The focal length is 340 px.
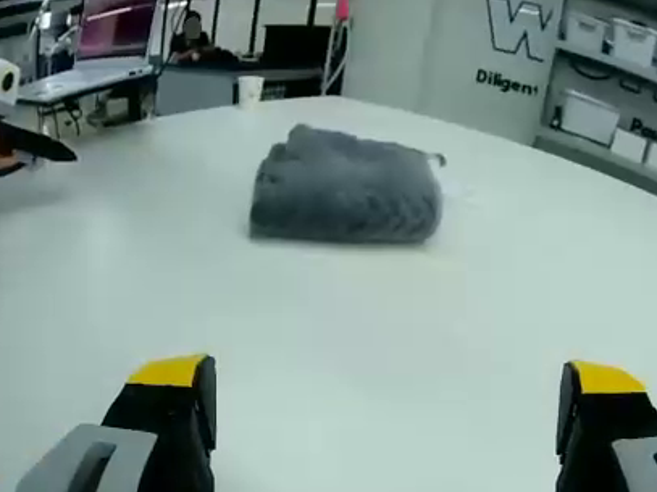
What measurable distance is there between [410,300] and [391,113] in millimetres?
875

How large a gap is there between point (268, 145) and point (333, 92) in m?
2.53

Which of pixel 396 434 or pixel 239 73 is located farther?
pixel 239 73

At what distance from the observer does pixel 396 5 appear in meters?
2.24

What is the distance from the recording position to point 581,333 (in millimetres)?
228

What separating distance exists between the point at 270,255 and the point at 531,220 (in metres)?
0.36

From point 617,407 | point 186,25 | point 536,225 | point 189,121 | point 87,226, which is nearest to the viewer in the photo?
point 617,407

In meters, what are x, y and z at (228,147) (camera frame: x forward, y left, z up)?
(0.562, 0.178, 0.166)

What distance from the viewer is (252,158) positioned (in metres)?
0.52

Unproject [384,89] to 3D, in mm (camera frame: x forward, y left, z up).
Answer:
(2615, -452, 1306)

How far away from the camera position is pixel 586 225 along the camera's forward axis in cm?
42.7

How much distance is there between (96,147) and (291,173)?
1.564 ft

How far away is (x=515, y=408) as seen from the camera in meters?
0.17

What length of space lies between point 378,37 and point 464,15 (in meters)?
0.74

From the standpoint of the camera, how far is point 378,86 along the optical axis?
2.62m

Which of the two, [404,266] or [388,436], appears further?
[404,266]

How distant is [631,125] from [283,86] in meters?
2.73

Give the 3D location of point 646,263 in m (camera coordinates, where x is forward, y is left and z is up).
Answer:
(0.330, -0.446, -0.042)

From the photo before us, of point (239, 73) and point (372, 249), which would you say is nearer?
point (372, 249)

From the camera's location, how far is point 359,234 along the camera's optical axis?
1.062ft

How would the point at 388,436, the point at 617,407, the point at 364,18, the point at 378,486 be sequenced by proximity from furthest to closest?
the point at 364,18 → the point at 388,436 → the point at 378,486 → the point at 617,407

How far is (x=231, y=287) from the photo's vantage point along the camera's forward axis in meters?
0.26

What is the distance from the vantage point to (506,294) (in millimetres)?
276
